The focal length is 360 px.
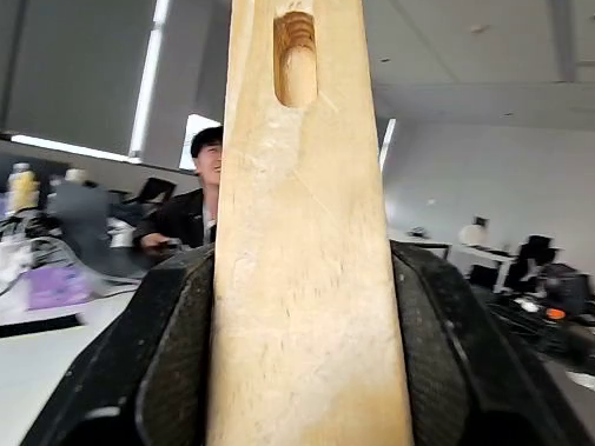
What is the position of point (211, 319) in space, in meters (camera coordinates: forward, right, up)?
(0.074, -0.018, -0.020)

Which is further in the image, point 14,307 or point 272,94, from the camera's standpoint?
point 14,307

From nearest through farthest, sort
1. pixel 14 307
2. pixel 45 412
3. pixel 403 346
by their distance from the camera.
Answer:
pixel 45 412, pixel 403 346, pixel 14 307

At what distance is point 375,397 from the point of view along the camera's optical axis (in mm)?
67

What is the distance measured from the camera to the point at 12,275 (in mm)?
743

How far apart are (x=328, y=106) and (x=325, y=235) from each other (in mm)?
33

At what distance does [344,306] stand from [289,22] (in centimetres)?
7.7

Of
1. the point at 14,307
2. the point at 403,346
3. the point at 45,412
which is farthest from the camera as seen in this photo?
the point at 14,307

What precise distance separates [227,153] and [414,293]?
2.10 inches

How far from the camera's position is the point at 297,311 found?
7.3 cm

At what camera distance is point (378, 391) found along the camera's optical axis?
0.220ft

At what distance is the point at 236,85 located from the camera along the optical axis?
0.302 feet

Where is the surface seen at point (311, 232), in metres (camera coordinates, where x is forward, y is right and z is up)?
(0.079, 0.003, -0.002)

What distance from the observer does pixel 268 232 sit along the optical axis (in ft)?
0.262

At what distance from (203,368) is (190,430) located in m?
0.011

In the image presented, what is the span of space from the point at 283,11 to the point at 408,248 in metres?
0.072

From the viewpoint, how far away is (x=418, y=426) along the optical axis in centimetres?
6.4

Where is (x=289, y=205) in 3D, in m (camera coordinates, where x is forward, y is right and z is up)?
(0.082, -0.002, 0.004)

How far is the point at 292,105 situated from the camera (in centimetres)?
9.3

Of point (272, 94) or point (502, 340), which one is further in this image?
point (272, 94)

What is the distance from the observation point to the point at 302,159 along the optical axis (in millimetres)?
85

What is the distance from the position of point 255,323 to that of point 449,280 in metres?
0.039

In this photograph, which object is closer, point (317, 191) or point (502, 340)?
point (502, 340)
